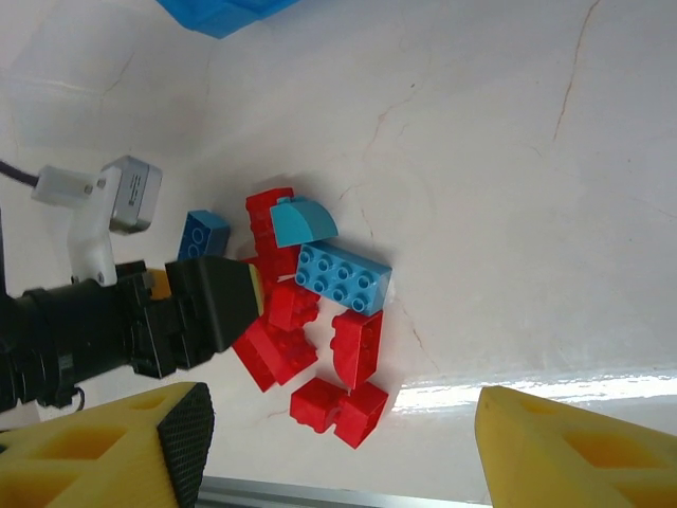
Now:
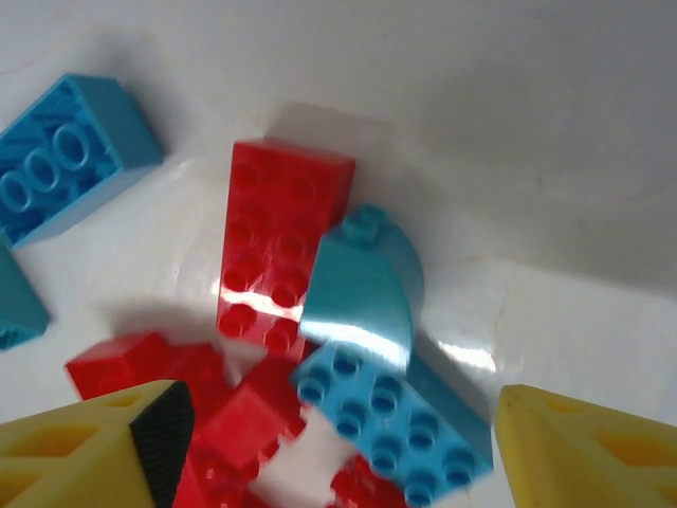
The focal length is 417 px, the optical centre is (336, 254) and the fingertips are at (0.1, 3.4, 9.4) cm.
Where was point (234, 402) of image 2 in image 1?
[275, 299]
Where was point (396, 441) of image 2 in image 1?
[342, 286]
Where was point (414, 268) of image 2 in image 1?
[320, 212]
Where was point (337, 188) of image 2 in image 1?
[277, 193]
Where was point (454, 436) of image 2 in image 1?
[358, 267]
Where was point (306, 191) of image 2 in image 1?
[267, 200]
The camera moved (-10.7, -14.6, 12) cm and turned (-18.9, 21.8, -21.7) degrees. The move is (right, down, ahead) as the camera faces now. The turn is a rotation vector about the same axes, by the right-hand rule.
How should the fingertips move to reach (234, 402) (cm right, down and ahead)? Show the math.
In image 1: (275, 299)
Lens distortion: small
With the camera's turn undone = (275, 299) rotated by (18.9, -21.8, 21.7) degrees = (105, 92)
Shift in y = 92 − 402 = -310 px
Pixels from centre = 92 − 254 = -162 px
Depth = (focal length × move down − pixels from centre × move ahead) ÷ shift = (417 × (-14.6) − (-162) × 12) ÷ (-310) = (-6088.2 − (-1944)) ÷ (-310) = -4144.2 ÷ (-310) = 13.4 cm
Right of the camera = (x − centre x) × depth ÷ focal length = (234 − 336) × 13.4 ÷ 417 = -3.3 cm
Down from the camera = (y − centre y) × depth ÷ focal length = (402 − 254) × 13.4 ÷ 417 = 4.8 cm
Offset = (right, down, depth) − fingertips = (-3.3, 4.8, 13.4) − (0.1, 3.4, 9.4) = (-3.4, 1.4, 4.0) cm
Between the fingers? no
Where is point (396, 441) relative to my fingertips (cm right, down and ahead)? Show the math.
In image 1: (342, 286)
Lens distortion: small
With the camera's turn undone = (342, 286) rotated by (18.9, -21.8, 21.7) degrees = (190, 112)
Shift in y = 112 − 441 = -329 px
Pixels from centre = 112 − 254 = -142 px
Depth = (focal length × move down − pixels from centre × move ahead) ÷ shift = (417 × (-14.6) − (-142) × 12) ÷ (-329) = (-6088.2 − (-1704)) ÷ (-329) = -4384.2 ÷ (-329) = 13.3 cm
Right of the camera = (x − centre x) × depth ÷ focal length = (396 − 336) × 13.3 ÷ 417 = 1.9 cm
Down from the camera = (y − centre y) × depth ÷ focal length = (441 − 254) × 13.3 ÷ 417 = 6.0 cm
Offset = (right, down, depth) − fingertips = (1.9, 6.0, 13.3) − (0.1, 3.4, 9.4) = (1.8, 2.6, 3.9) cm
Between the fingers? no
